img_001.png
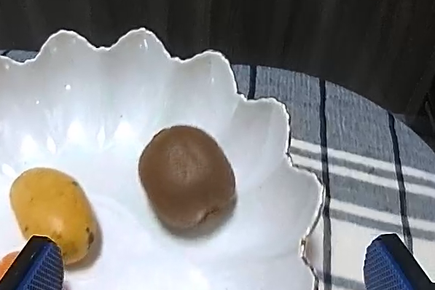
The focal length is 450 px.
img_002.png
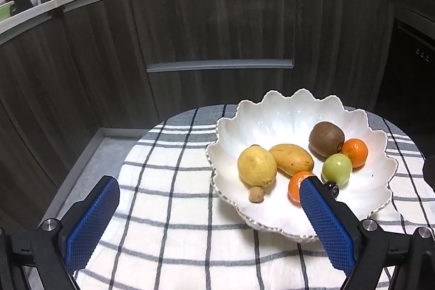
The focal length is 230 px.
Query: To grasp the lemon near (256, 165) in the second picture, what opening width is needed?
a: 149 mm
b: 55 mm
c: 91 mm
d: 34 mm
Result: b: 55 mm
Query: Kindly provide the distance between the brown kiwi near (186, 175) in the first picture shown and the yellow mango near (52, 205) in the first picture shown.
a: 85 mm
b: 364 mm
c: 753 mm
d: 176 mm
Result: a: 85 mm
